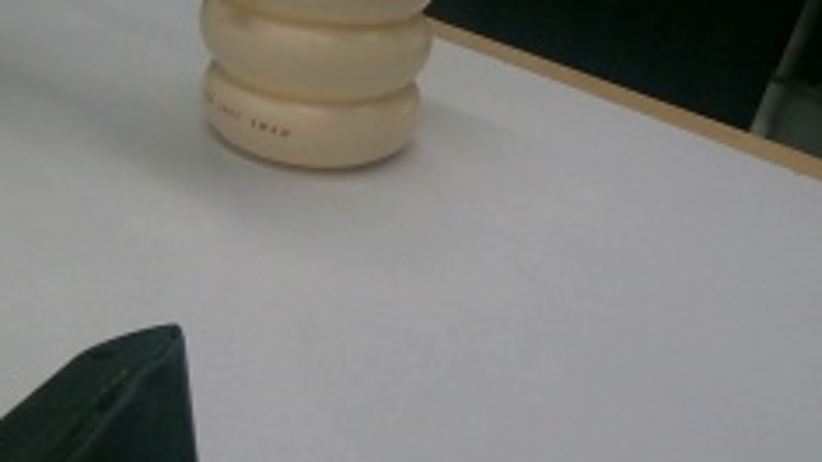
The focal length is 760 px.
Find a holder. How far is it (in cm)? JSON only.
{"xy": [316, 40], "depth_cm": 30.5}
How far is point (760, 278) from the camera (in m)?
0.329
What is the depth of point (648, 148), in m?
0.427
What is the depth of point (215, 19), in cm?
31.3
